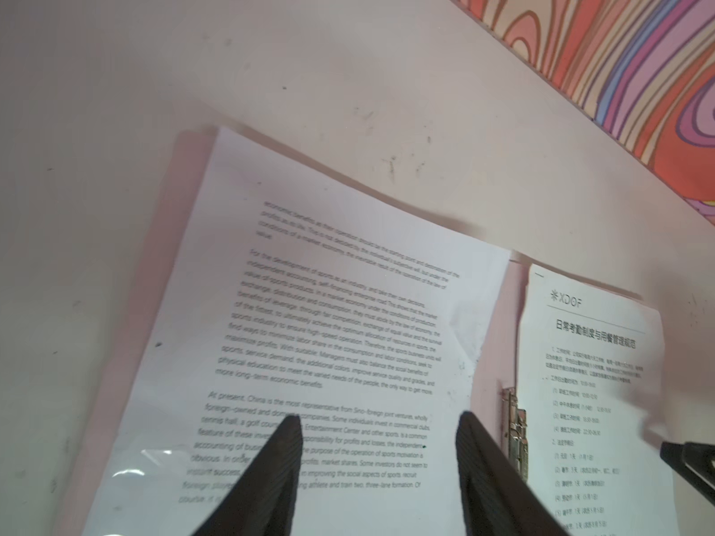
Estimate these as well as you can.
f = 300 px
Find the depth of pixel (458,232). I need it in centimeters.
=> The depth is 25.6 cm.
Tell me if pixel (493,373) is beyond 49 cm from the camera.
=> no
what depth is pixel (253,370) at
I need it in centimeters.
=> Roughly 18.0 cm.
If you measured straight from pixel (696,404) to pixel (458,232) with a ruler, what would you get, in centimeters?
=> Close to 40.6 cm.
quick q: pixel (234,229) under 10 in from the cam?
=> yes
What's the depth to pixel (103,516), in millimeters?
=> About 148 mm.
